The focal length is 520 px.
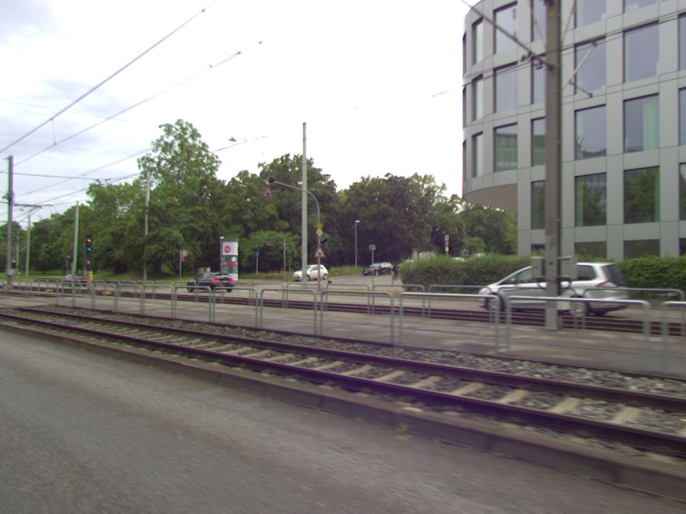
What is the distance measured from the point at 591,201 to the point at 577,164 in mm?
7656

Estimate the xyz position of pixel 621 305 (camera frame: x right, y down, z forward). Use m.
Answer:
(7.85, 1.33, 14.19)

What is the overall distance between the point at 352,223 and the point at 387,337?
208 ft

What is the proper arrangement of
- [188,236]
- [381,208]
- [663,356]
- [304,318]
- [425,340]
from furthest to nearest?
1. [381,208]
2. [188,236]
3. [304,318]
4. [425,340]
5. [663,356]

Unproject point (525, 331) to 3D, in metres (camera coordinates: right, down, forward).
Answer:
(3.73, 1.47, 10.43)

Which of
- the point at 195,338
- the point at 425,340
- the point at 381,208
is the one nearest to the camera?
the point at 425,340

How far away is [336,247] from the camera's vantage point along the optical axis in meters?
67.8

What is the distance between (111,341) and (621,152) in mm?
25105

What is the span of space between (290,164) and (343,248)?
1383 centimetres

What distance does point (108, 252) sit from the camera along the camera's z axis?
215 ft

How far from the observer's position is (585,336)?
926cm

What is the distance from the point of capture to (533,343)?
8.44m

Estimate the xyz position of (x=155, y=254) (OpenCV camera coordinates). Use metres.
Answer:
(-19.54, -0.21, 56.44)

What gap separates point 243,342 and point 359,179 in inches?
2525

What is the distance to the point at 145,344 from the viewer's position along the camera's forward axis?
33.9 ft

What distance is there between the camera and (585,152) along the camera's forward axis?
27214 mm

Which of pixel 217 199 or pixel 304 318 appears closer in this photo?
pixel 304 318

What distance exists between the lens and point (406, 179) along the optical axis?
73069 mm

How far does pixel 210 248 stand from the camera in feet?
216

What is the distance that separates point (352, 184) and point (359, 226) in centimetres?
717

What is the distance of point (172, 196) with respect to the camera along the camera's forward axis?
6797 centimetres

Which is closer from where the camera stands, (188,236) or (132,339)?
(132,339)

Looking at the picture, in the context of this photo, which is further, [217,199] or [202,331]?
[217,199]
